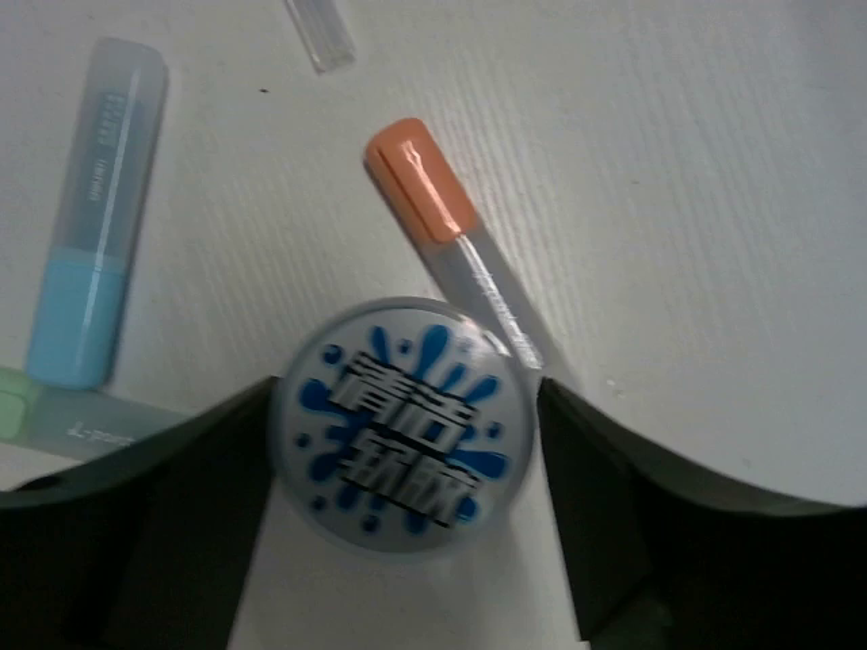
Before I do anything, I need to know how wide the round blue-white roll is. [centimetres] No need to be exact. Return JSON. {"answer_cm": 6}
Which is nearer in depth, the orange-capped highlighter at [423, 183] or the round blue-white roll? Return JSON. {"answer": "round blue-white roll"}
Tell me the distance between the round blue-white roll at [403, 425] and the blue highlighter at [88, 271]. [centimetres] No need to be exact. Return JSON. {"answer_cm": 12}
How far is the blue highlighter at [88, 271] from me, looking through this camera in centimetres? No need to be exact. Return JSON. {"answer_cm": 17}
